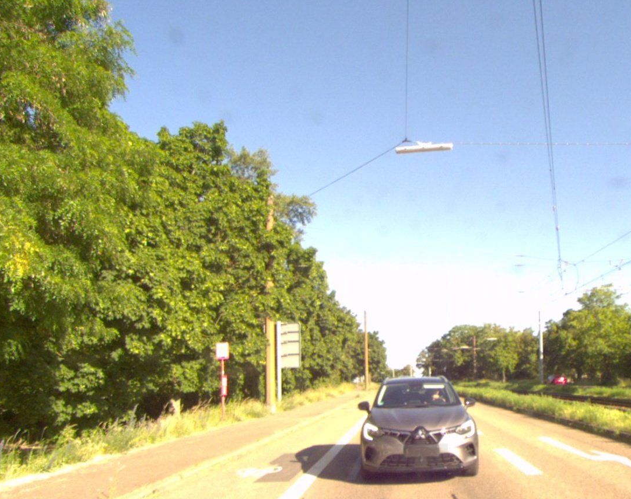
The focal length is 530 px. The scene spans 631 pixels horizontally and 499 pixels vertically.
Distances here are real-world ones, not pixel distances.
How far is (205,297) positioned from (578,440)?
10180mm

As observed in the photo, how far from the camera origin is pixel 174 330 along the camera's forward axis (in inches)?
520

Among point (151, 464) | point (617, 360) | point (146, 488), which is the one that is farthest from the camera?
point (617, 360)

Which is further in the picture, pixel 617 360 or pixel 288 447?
pixel 617 360

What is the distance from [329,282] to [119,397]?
34.4 metres

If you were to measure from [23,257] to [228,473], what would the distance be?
17.9 feet

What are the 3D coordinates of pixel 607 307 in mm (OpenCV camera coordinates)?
(38034, 6836, 64263)

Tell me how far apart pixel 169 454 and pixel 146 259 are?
463 cm

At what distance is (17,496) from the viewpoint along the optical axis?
8.25 metres

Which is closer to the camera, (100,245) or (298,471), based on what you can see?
(100,245)

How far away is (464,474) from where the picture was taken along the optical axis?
7.02m

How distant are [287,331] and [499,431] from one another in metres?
18.0

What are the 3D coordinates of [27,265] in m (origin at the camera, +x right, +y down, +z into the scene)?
(-2.99, 0.26, 6.37)

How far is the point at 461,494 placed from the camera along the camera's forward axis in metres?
6.77

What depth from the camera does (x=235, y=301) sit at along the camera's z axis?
2647 centimetres

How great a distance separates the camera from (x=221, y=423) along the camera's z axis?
1830 centimetres

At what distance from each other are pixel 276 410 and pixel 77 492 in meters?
18.6

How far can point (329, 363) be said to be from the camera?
45586 millimetres

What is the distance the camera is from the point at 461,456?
23.2 ft

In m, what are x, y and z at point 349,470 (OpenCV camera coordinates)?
(0.61, 4.03, 9.24)

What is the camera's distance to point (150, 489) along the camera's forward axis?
27.0ft

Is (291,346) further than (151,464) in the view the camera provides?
Yes

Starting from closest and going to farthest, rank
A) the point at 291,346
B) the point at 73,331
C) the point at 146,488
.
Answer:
the point at 146,488 < the point at 73,331 < the point at 291,346
